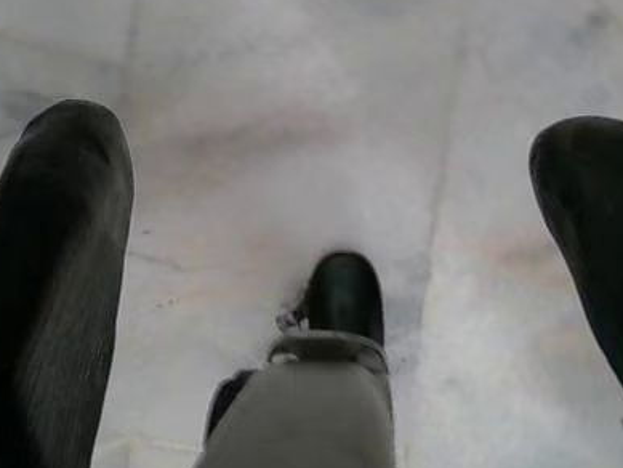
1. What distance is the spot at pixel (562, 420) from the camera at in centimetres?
63.6
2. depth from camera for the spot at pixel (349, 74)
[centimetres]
60.7
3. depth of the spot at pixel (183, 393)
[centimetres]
64.1
